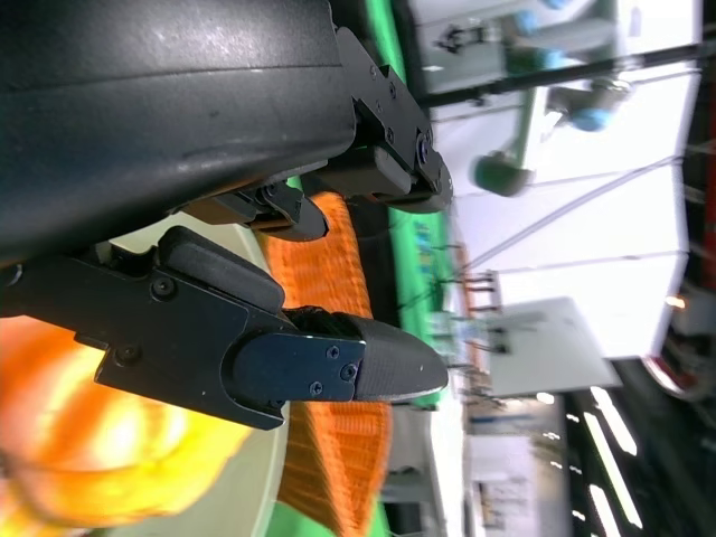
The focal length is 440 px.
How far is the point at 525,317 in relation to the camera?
150.1 centimetres

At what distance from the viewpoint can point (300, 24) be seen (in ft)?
0.318

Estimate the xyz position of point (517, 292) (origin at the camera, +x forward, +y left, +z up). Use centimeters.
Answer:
(205.5, -71.0, -10.8)

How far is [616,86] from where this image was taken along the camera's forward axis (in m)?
1.436

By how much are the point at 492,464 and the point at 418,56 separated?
5.027m

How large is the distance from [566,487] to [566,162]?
451.9 centimetres

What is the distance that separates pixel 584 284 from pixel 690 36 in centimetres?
101.3

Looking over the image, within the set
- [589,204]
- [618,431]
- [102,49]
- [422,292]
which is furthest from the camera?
[618,431]

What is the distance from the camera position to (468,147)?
186.4 cm

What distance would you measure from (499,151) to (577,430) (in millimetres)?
4402

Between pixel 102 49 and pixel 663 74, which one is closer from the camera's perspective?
pixel 102 49

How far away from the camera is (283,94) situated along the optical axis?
92 millimetres

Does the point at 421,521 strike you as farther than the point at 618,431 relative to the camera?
No

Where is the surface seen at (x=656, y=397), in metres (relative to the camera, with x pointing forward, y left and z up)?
(4.428, -2.963, -1.309)

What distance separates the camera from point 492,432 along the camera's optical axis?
16.574ft

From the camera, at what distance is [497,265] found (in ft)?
6.592

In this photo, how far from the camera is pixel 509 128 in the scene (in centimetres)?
179.8

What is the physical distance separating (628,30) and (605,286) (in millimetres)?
1067

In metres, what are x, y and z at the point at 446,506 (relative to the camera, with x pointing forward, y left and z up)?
(1.176, -0.219, -0.638)

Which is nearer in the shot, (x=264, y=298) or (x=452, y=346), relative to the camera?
(x=264, y=298)

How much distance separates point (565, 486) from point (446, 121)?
189.49 inches

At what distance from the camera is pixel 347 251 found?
48.4 cm

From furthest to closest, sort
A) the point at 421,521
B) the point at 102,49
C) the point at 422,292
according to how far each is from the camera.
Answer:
the point at 421,521 → the point at 422,292 → the point at 102,49
